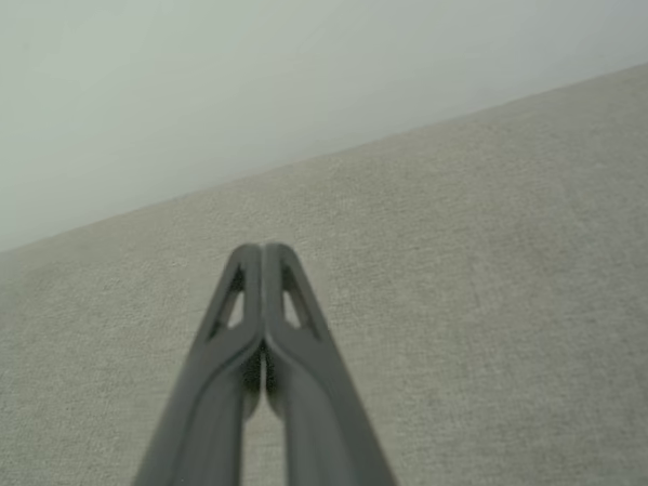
- Is the spot at (381, 291) more remote from the camera than the spot at (552, 96)? Yes or no?
- No.
- Is the spot at (491, 152) more remote from the camera than the spot at (44, 425)? Yes or no?
- Yes.
- Is the spot at (341, 251) more remote from the camera than the spot at (455, 68)? Yes or no?
- No.
- How far is the spot at (102, 116) from me, looking through this camera? A rough figure will do.
- The distance from the camera to the spot at (102, 116) is 0.67 metres.
